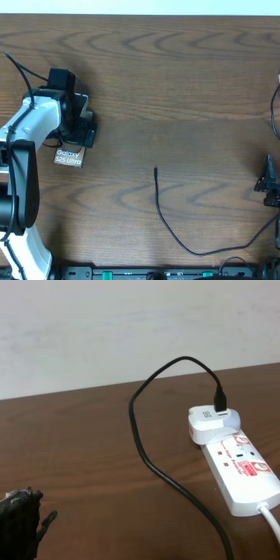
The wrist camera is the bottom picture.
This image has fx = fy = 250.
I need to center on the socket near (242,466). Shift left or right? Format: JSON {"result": "right"}
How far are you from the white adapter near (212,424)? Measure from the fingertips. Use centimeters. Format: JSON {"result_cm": 25.6}
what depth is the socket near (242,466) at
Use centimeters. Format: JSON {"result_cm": 30.0}
